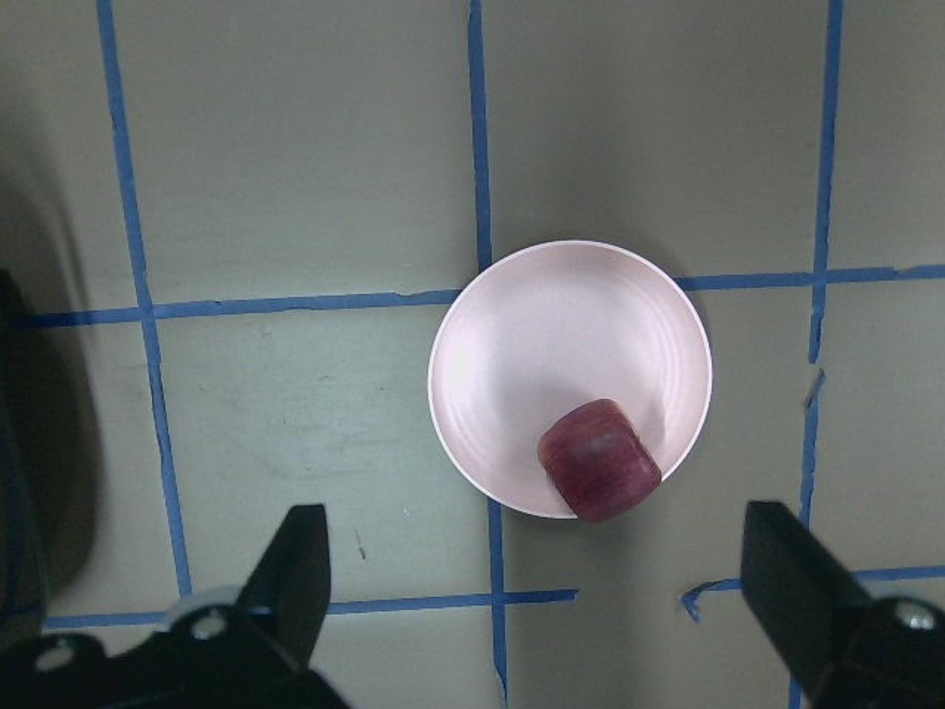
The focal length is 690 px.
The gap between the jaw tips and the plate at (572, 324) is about 33.9 cm.
